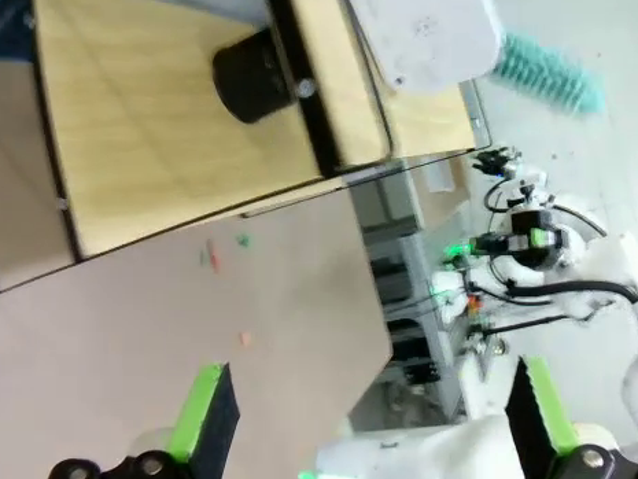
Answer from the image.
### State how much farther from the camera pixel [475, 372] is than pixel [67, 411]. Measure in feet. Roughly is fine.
about 6 feet

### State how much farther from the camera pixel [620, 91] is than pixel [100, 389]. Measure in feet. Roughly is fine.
about 8 feet

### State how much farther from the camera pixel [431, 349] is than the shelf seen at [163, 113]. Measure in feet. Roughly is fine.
about 6 feet

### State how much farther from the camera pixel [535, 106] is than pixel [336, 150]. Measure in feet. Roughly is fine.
about 10 feet

